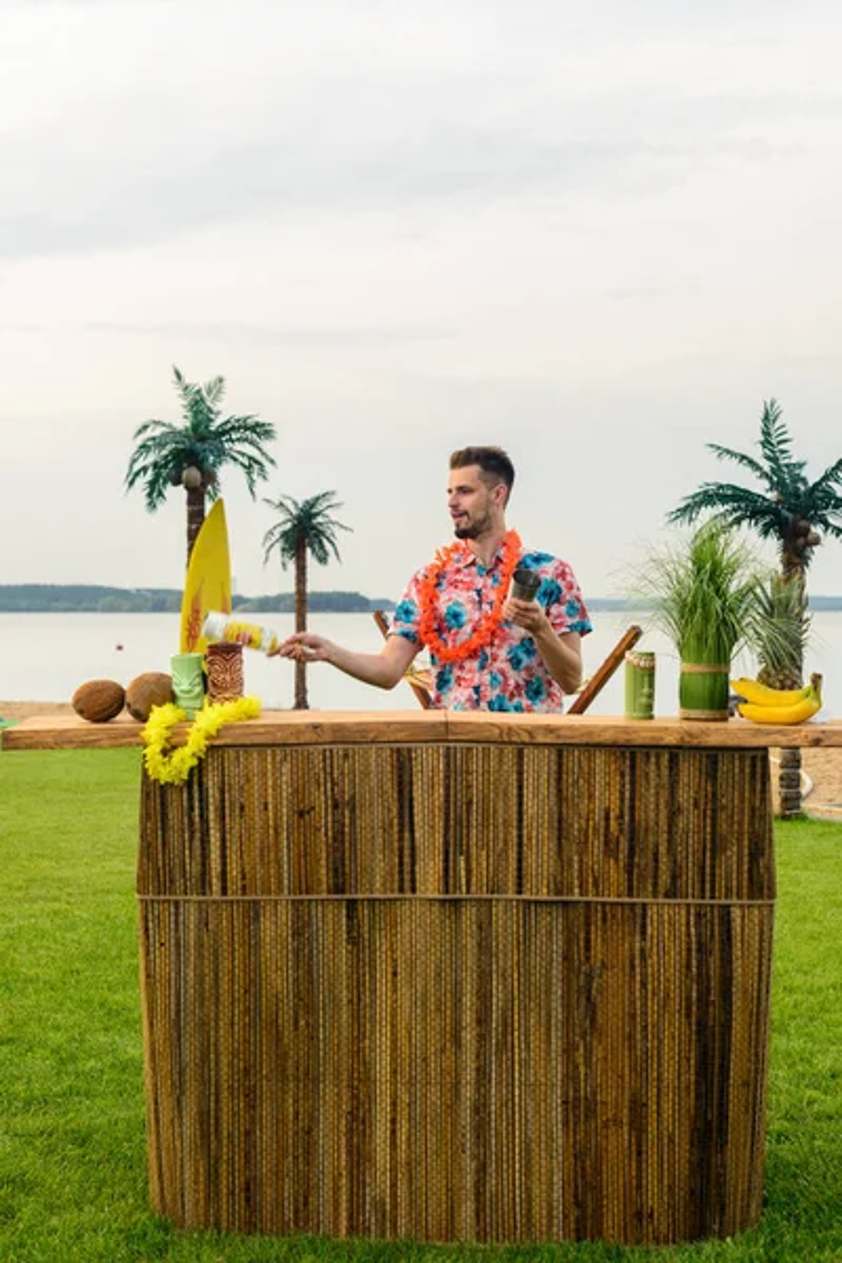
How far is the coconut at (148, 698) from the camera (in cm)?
369.7
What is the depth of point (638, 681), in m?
3.646
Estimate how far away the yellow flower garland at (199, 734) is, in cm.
352.5
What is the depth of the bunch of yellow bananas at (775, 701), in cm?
367.4
